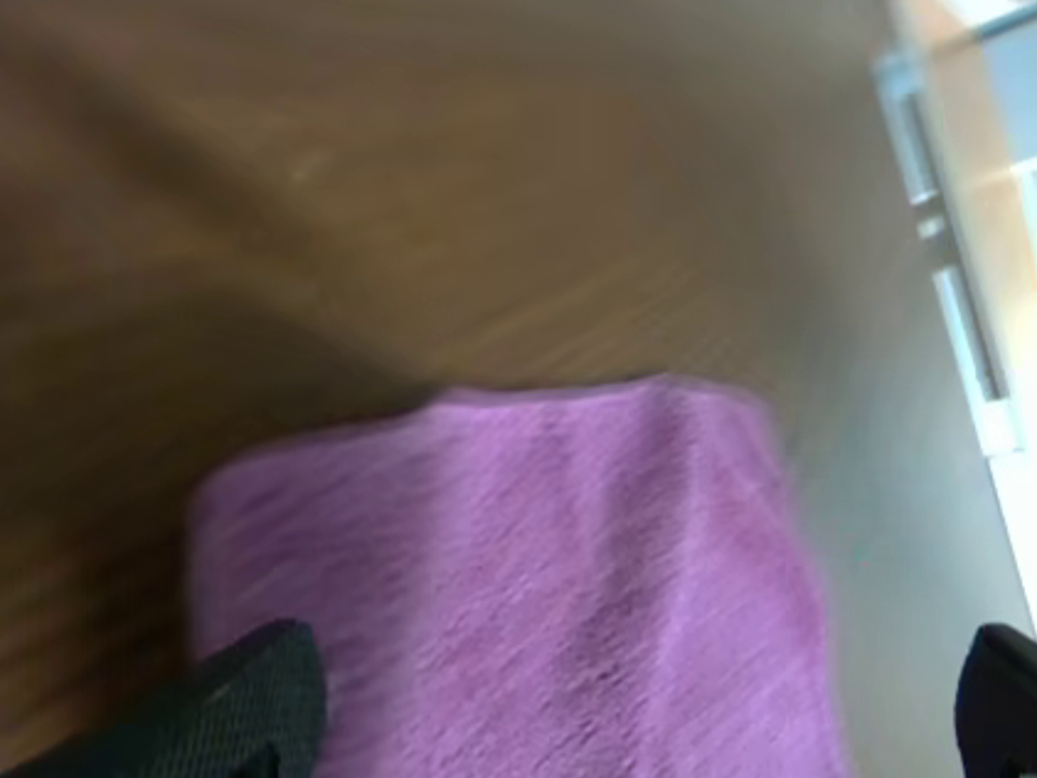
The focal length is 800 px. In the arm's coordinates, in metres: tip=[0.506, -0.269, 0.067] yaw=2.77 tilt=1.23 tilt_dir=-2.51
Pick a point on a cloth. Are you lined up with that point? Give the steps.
Cloth: at (525, 547)
Going straight down, the gripper lands at: (244, 688)
Error right in the picture: about 0.067 m
Error up in the picture: about 0.039 m
Picture right, in the arm's axes = (cos(yaw), sin(yaw)) = (cos(2.77), sin(2.77)) = (-0.932, 0.363)
Picture up, in the arm's axes = (-sin(yaw), cos(yaw)) = (-0.363, -0.932)
Move = error right * picture right + error up * picture up = 0.067 * (-0.932, 0.363) + 0.039 * (-0.363, -0.932) = (-0.077, -0.012) m
Target = tip + move = (0.506, -0.269) + (-0.077, -0.012) = (0.429, -0.281) m
Distance to move = sqrt((-0.077)^2 + (-0.012)^2) = 0.078 m
Lined up (within 0.02 m)? 0.078 >= 0.02, so no
